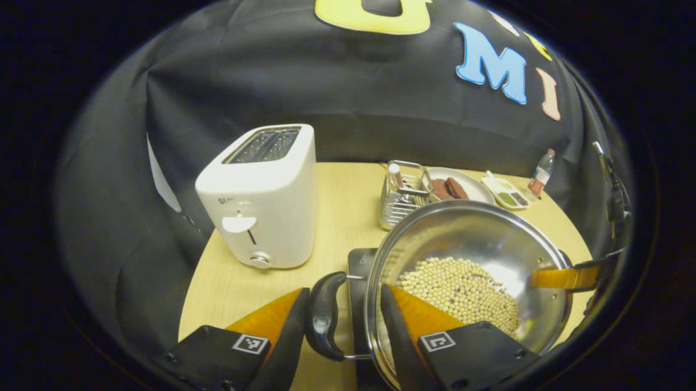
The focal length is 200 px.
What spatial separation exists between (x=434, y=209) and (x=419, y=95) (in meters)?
0.42

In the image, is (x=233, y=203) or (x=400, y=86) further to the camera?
(x=400, y=86)

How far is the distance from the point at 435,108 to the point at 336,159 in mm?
353

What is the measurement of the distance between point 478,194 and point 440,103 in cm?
32.3

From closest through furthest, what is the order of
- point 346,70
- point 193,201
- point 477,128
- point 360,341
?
point 360,341 < point 346,70 < point 477,128 < point 193,201

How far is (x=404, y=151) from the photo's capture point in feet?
1.86

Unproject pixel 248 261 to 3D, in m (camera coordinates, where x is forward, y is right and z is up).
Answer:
(0.255, -0.156, -0.115)

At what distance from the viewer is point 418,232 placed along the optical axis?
8.36 inches

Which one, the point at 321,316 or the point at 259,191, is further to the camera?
the point at 259,191

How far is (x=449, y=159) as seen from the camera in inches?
22.97

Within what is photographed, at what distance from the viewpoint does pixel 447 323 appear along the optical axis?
0.247 ft

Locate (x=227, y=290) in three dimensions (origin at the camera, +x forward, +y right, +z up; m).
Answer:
(0.228, -0.194, -0.171)

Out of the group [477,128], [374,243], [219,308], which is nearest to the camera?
[219,308]

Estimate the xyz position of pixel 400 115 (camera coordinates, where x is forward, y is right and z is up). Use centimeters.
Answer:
(48.9, 15.0, 25.7)

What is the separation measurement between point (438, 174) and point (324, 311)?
527mm

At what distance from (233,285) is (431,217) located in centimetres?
31.6

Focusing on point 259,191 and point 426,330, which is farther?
point 259,191

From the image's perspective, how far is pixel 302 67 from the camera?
1.240ft

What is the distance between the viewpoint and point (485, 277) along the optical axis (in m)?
0.20

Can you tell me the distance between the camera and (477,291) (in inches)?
7.21

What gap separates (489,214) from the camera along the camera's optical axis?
21.8 centimetres

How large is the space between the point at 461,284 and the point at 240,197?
0.29 meters

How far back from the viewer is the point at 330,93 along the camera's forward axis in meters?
0.44
